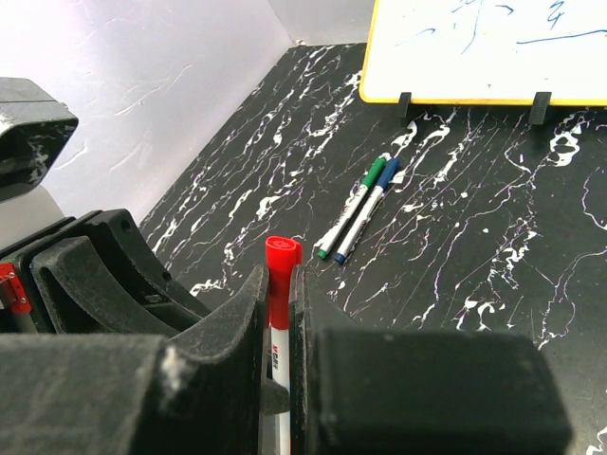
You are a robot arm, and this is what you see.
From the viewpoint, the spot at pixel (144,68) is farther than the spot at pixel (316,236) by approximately 18.6 centimetres.
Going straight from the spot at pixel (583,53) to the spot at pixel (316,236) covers 31.2 centimetres.
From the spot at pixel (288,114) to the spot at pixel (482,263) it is 41.9 centimetres.
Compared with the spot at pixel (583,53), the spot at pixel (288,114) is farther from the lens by 29.1 centimetres.
